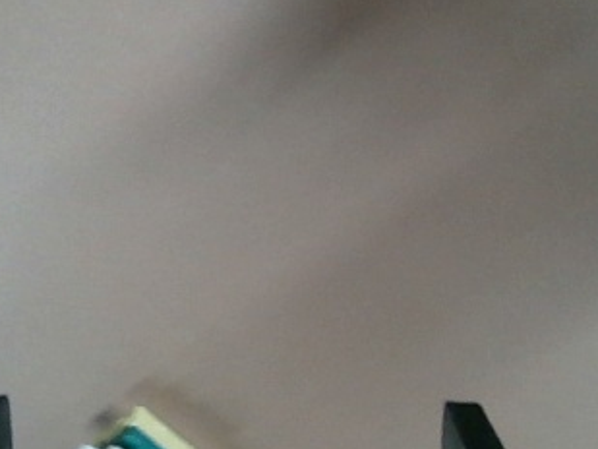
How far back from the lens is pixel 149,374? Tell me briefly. 46.1 centimetres.
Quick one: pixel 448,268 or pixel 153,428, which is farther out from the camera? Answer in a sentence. Pixel 153,428, it's more distant.
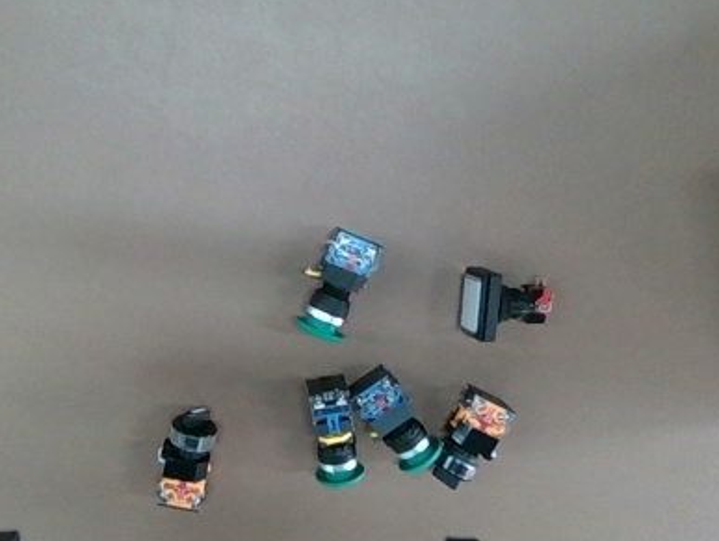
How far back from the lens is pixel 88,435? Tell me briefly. 53.8 centimetres.
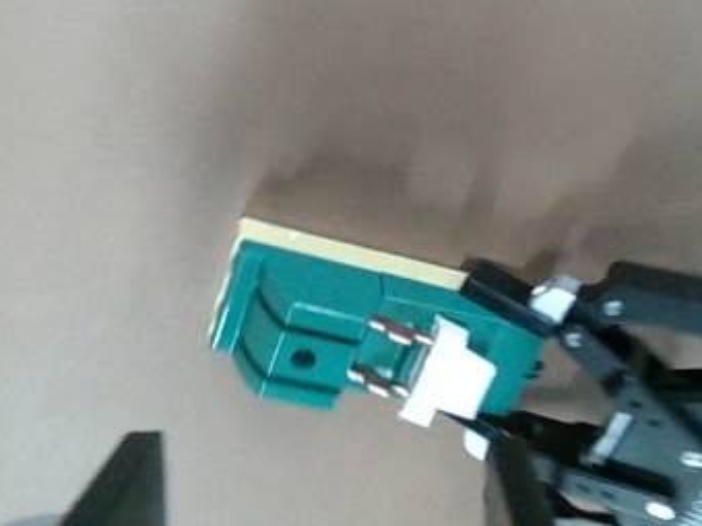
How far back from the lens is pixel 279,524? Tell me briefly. 37.7 centimetres.
